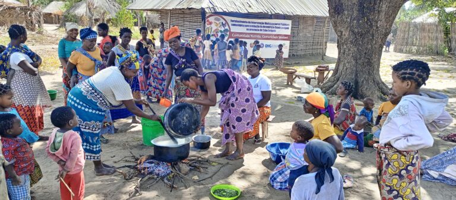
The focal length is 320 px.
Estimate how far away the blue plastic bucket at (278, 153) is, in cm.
446.1
